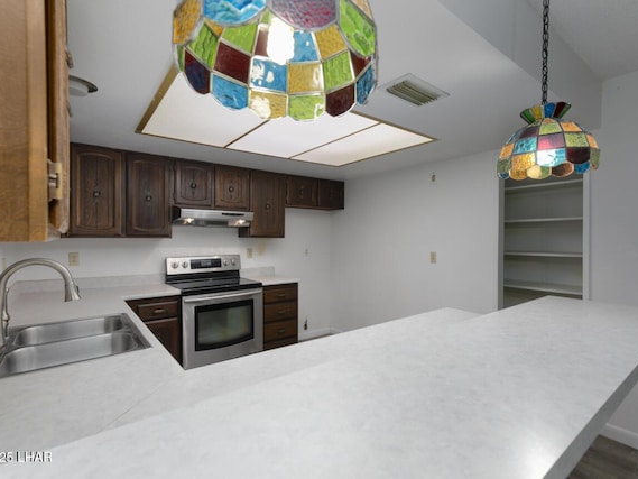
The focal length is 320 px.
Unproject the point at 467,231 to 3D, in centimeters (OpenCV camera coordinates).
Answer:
(141, -8, 299)

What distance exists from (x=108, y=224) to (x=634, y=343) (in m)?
3.36

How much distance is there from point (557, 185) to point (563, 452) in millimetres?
2965

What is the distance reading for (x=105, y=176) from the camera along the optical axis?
2.74 meters

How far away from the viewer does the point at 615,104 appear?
214 centimetres

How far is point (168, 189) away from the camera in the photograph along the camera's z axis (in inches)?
119

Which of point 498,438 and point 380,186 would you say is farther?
point 380,186

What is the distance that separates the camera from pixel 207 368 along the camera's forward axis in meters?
1.18

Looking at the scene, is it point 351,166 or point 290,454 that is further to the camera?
point 351,166

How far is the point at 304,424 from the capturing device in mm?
575

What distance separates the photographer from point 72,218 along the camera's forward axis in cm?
259

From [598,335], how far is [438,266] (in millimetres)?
2085

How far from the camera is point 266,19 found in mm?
624

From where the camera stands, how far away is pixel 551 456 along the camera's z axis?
0.50 meters

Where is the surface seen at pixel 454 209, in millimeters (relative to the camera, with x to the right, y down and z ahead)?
(1338, -298, 3094)

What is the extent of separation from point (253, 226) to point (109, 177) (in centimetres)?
137

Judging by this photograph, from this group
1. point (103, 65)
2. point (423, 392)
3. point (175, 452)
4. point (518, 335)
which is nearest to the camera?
point (175, 452)

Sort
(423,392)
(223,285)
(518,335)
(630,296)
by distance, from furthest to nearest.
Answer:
(223,285) → (630,296) → (518,335) → (423,392)

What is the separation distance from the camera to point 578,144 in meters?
1.15

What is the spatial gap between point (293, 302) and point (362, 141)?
1.92 metres

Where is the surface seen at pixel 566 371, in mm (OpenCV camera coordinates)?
(666, 355, 834)

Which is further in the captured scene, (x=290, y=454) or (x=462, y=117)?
(x=462, y=117)

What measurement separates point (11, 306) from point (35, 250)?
78cm
